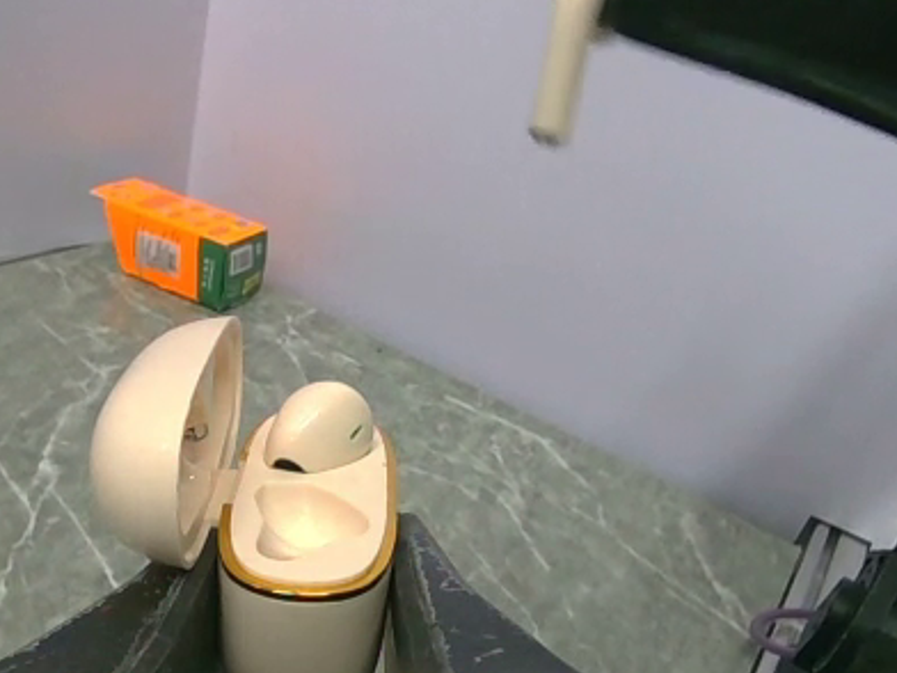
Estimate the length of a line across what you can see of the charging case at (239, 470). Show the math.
Actual size: about 5.0 cm
Edges: (150, 346), (376, 660)
Apparent size = sqrt((376 - 150)^2 + (660 - 346)^2) = 387 px
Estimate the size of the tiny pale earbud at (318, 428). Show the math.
Actual size: about 1.5 cm
Edges: (271, 428), (374, 428)
Apparent size = 374 - 271 = 103 px
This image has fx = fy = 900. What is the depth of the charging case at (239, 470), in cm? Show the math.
Depth = focal length * actual size / apparent size = 900 * 5.0 / 387 = 11.6 cm
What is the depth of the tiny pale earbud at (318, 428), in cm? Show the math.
Depth = focal length * actual size / apparent size = 900 * 1.5 / 103 = 13.1 cm
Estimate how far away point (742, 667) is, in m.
0.56
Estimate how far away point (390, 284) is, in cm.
88.7
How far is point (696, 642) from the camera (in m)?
0.57
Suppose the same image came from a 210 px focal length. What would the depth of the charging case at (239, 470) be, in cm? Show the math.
Depth = focal length * actual size / apparent size = 210 * 5.0 / 387 = 2.7 cm
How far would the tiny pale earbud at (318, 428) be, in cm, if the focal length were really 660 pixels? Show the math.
Depth = focal length * actual size / apparent size = 660 * 1.5 / 103 = 9.6 cm
